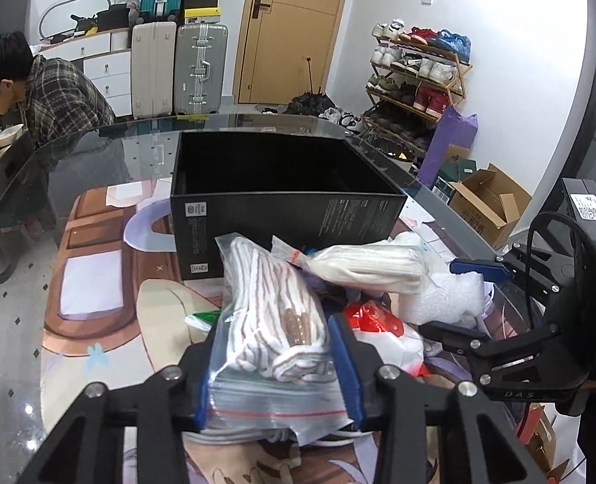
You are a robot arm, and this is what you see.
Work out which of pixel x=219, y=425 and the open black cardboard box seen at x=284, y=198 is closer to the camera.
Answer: pixel x=219, y=425
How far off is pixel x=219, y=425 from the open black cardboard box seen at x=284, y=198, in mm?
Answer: approx. 137 mm
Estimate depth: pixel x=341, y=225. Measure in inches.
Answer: approx. 8.0 in
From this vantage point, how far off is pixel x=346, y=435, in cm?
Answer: approx. 12.5 cm
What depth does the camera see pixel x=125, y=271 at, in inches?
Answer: approx. 7.2 in
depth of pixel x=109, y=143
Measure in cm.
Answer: approx. 35.9 cm
